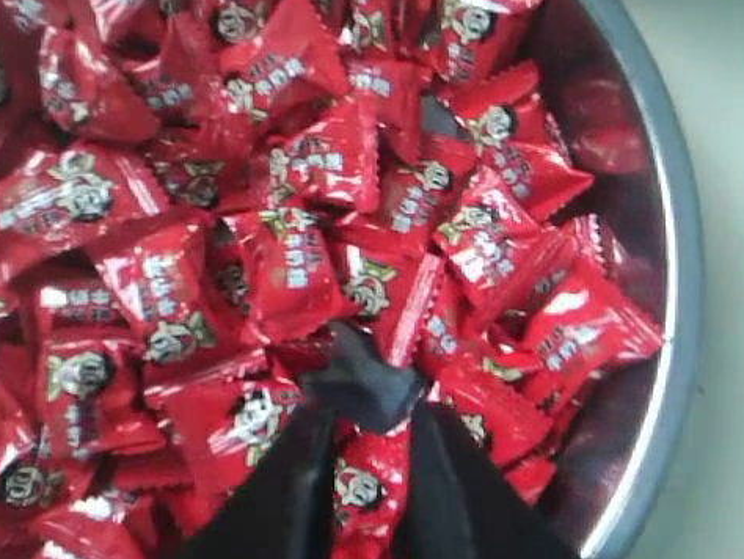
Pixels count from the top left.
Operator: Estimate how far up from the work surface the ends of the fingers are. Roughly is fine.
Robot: 3 inches
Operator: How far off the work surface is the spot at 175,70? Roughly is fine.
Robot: 0 inches
